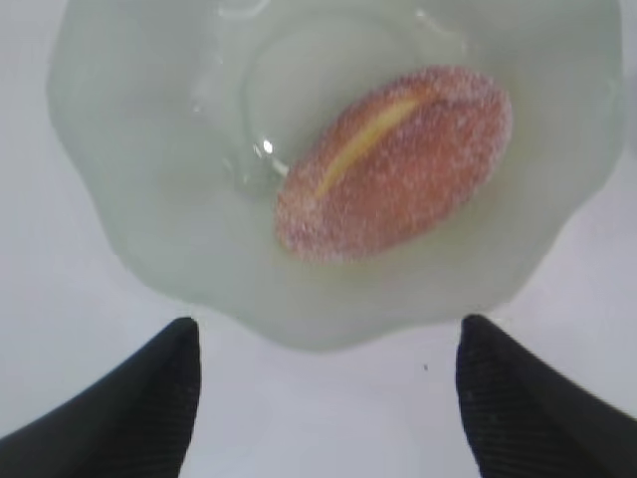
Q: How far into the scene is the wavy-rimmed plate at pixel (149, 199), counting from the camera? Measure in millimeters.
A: 242 millimeters
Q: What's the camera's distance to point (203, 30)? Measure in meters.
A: 0.225 meters
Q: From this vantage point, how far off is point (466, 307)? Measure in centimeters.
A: 24.4 centimeters
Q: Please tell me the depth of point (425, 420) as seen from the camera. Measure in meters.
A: 0.248 meters
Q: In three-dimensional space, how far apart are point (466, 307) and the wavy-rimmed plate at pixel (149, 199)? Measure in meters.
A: 0.165 meters
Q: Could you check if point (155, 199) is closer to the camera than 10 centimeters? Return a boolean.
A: false
